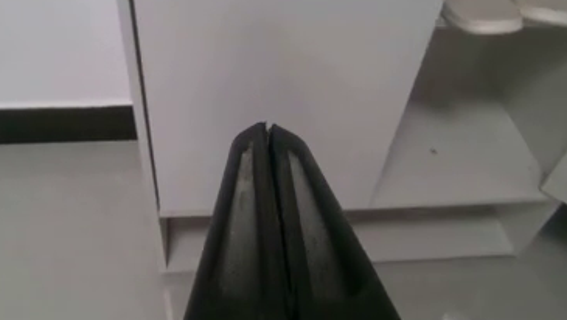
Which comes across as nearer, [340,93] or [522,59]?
[340,93]

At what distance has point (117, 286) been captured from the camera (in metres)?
0.679

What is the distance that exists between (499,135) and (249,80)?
44.2 cm

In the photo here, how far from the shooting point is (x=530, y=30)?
71.7 centimetres

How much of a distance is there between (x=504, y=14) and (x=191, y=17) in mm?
310

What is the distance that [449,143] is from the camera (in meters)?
0.726

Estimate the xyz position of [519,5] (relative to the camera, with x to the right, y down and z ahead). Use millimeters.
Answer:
(232, -153, 535)

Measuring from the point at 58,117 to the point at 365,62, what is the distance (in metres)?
0.544

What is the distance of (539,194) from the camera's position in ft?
2.239

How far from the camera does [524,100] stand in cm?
74.2

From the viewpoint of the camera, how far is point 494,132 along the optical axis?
747 mm

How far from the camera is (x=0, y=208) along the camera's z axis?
2.405 feet

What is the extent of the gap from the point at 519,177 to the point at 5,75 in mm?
735

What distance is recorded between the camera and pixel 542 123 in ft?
2.305

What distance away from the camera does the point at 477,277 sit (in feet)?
2.540

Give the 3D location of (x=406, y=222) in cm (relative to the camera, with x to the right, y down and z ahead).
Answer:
(18.2, 9.5, 79.7)

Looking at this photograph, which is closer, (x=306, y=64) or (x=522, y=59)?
(x=306, y=64)

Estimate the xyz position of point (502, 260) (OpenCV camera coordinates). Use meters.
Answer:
(0.324, 0.150, 0.803)

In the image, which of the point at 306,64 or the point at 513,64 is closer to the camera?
the point at 306,64

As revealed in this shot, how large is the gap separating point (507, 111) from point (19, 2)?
2.286ft

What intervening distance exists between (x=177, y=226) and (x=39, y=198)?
0.226 m
